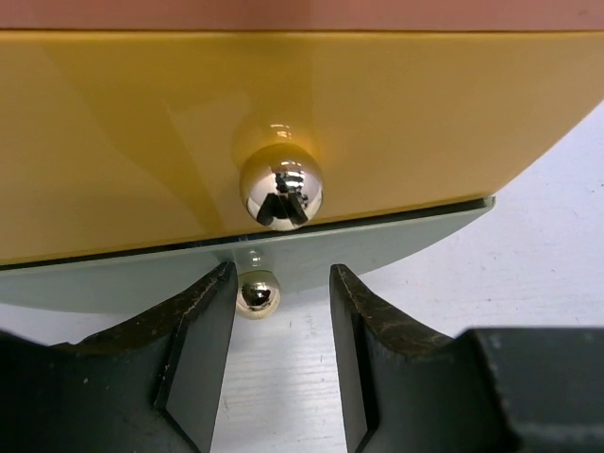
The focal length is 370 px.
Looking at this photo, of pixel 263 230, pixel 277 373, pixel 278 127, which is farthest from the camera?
pixel 277 373

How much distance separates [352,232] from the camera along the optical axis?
0.149 metres

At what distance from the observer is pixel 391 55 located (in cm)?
8.3

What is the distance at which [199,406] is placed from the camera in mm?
100

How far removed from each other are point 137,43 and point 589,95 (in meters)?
0.128

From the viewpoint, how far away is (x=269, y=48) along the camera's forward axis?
7.4 cm

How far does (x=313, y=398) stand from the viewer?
20.4 centimetres

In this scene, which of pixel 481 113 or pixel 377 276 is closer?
pixel 481 113

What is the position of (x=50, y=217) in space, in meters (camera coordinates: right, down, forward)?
(-0.069, -0.004, 0.103)

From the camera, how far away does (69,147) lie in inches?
3.37

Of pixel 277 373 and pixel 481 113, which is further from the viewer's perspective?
pixel 277 373

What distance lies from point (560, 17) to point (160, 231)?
0.122 meters

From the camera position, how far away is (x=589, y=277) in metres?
0.273

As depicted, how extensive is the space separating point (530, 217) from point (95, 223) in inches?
12.04

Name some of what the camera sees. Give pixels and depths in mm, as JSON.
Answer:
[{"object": "grey-green drawer", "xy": [396, 241], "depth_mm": 165}, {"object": "shiny round knob", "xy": [280, 185], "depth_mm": 94}, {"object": "smaller knob", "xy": [257, 293], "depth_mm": 164}, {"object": "yellow drawer", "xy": [142, 142], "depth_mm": 88}]

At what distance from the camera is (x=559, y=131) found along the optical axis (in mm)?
126

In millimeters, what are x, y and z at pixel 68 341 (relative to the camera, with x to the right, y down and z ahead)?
(-122, 60, 197)

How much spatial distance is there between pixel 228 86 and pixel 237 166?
0.027 meters
